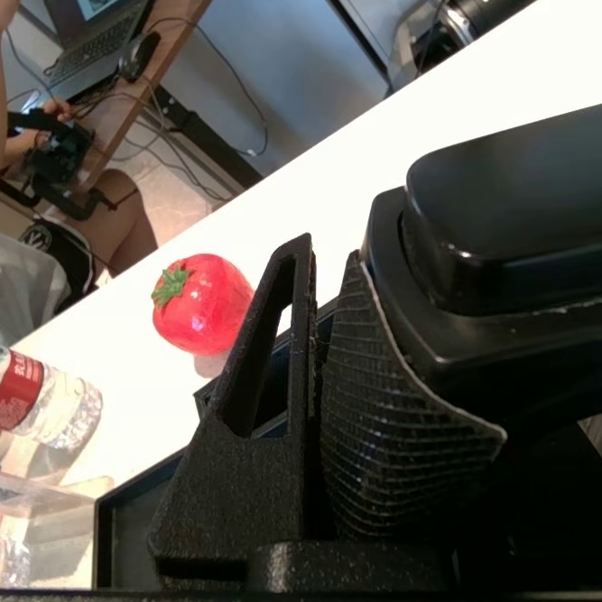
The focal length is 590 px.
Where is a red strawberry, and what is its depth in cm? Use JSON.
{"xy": [202, 301], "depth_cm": 43.3}
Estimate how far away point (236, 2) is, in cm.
157.2
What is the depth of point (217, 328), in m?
0.435
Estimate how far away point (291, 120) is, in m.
1.884
